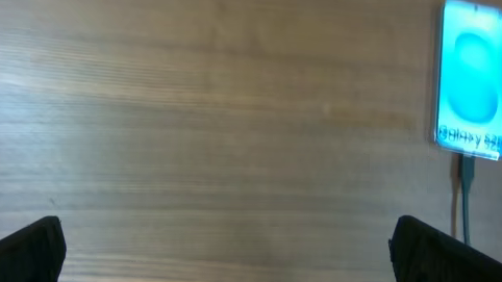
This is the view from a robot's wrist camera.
Is the fingertip distance to the phone @ 472,98 shorter than 56 cm? (yes/no) Answer: yes
